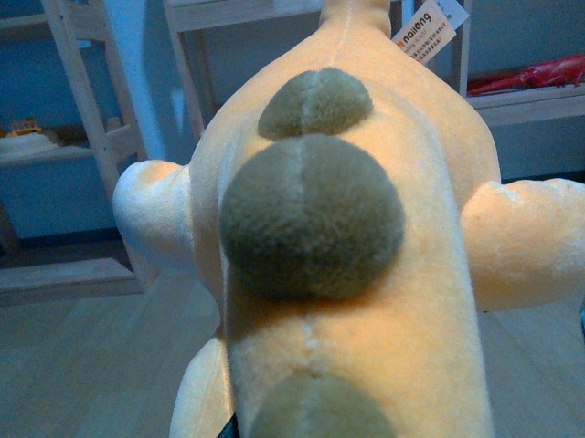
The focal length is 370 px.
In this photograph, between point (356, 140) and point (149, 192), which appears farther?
point (149, 192)

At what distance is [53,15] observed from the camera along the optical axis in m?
0.839

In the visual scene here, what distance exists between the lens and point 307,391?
0.174 ft

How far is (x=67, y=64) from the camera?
0.882 metres

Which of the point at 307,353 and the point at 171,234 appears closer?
the point at 307,353

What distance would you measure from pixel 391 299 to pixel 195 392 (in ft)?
0.251

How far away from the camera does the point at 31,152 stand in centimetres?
101.4

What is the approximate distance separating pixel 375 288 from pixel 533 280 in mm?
70

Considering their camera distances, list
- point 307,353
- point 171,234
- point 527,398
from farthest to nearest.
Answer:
point 527,398
point 171,234
point 307,353

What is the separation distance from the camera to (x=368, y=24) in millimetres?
154

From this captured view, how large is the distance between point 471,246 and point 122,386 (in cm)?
89.6

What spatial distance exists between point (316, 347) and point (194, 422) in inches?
2.67

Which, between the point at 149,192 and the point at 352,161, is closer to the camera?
the point at 352,161

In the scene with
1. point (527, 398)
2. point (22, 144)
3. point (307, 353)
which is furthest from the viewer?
point (22, 144)

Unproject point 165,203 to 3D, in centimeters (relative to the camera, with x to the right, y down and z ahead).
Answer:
(-4.4, -0.7, 12.7)

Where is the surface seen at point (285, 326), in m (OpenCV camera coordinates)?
(-0.001, 0.017, 0.061)

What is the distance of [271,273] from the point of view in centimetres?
5.8

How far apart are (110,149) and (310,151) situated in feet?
3.544

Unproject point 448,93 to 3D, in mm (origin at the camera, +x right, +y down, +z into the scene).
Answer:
(53, -44, 123)

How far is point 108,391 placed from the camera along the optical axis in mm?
797

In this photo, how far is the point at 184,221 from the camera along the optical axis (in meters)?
0.121

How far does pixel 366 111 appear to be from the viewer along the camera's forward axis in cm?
7.1

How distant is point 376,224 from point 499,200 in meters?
0.070
